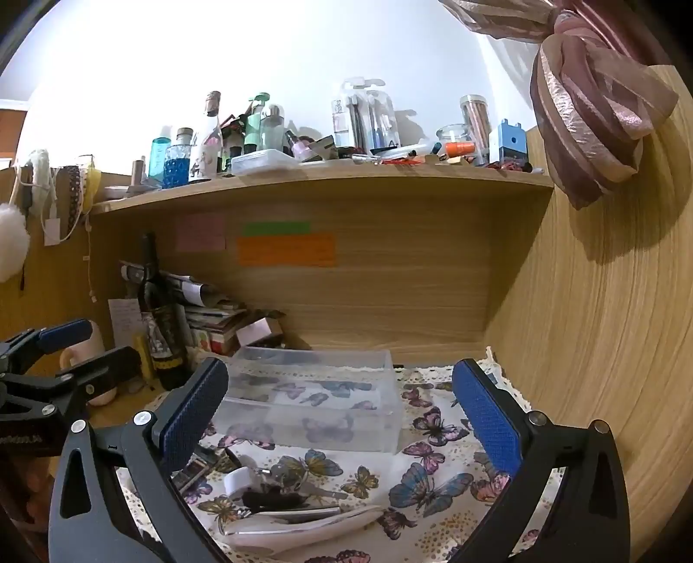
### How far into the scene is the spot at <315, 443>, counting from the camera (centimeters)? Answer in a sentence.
Relative to the camera, the spot at <315, 443> sits at a depth of 29.6 centimeters.

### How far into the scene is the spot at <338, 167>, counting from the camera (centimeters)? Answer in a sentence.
Relative to the camera, the spot at <338, 167> sits at a depth of 27.7 centimeters.

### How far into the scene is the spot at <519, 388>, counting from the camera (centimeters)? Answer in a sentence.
Relative to the camera, the spot at <519, 388> sits at a depth of 32.8 centimeters.

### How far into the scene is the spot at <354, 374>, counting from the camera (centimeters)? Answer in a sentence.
Relative to the camera, the spot at <354, 374> sits at a depth of 47.9 centimeters.

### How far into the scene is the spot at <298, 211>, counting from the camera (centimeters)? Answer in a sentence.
Relative to the camera, the spot at <298, 211> sits at a depth of 50.7 centimeters.

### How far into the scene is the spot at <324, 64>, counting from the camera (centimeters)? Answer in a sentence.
Relative to the camera, the spot at <324, 64> sits at a depth of 44.6 centimeters.

